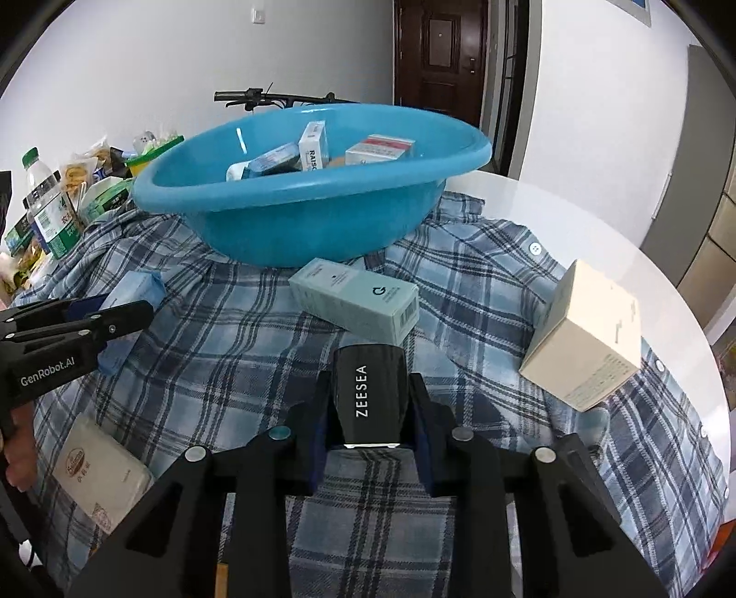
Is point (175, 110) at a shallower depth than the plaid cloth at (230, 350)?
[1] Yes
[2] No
[2] No
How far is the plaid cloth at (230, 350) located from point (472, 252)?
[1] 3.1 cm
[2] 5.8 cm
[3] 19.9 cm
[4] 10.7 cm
[3] 19.9 cm
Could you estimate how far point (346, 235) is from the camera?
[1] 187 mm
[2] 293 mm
[1] 187 mm
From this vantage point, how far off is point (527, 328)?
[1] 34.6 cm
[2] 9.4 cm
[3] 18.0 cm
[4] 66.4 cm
[3] 18.0 cm
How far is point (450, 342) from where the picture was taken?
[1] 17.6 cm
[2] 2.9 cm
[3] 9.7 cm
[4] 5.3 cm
[1] 17.6 cm
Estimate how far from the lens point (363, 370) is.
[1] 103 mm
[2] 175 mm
[1] 103 mm
